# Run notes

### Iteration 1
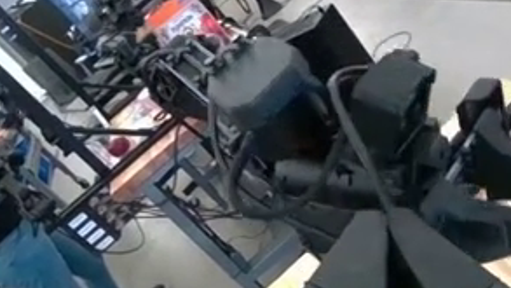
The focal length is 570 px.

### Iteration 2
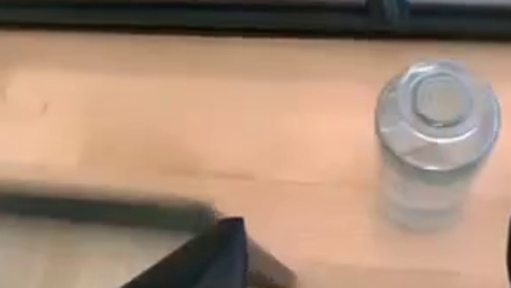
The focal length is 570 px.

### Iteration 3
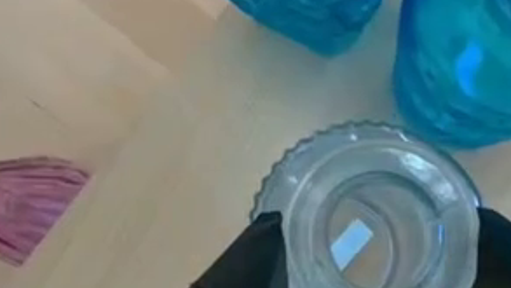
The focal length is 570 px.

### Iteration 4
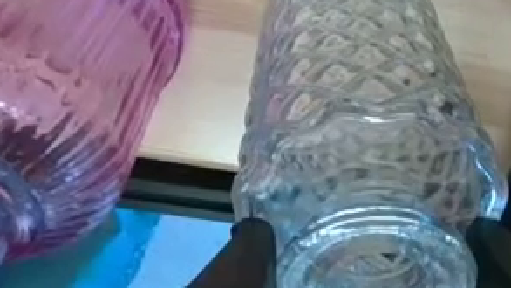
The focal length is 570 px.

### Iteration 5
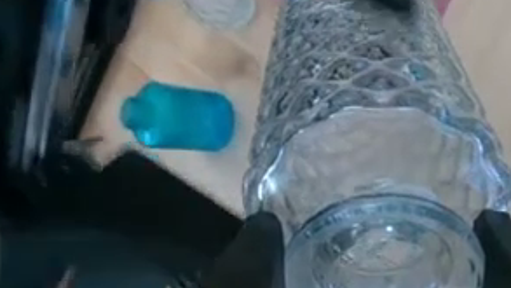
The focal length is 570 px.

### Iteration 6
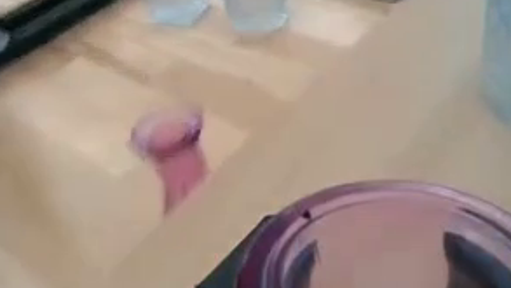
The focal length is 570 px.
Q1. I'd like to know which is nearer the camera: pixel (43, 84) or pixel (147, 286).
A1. Pixel (147, 286) is closest.

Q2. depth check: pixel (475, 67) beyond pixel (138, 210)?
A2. no

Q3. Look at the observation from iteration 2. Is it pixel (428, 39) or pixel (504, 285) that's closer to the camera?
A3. Pixel (504, 285) is nearer the lens.

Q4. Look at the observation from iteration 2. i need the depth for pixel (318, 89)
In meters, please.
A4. Looks like 0.37 meters.

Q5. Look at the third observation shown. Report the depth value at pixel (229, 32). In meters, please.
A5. 0.25 meters.

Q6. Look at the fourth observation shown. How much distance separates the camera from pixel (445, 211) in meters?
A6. That's 0.10 meters.

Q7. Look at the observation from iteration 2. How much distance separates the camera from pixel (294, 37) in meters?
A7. It's 0.39 meters away.

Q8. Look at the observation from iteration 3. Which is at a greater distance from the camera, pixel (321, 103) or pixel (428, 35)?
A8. The more distant is pixel (321, 103).

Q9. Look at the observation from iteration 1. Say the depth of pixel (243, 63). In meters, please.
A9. Estimated at 0.38 meters.

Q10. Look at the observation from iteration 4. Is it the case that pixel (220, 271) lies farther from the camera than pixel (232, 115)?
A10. no

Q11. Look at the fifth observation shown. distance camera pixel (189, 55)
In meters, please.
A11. Pixel (189, 55) sits about 0.65 meters away.

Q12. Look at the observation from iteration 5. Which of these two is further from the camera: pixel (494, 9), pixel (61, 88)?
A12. The more distant is pixel (494, 9).

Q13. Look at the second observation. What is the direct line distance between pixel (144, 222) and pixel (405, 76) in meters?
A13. Close to 0.20 meters.

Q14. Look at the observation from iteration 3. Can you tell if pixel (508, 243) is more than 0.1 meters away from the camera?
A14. no

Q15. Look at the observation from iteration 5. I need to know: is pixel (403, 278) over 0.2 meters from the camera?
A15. no

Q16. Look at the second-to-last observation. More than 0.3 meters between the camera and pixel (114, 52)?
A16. yes

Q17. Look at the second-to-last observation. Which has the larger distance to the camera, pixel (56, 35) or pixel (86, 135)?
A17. That would be pixel (86, 135).

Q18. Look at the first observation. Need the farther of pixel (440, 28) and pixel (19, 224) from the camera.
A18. Pixel (440, 28) is the farther one.

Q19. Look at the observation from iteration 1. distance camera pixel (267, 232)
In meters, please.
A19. Depth: 2.51 meters.

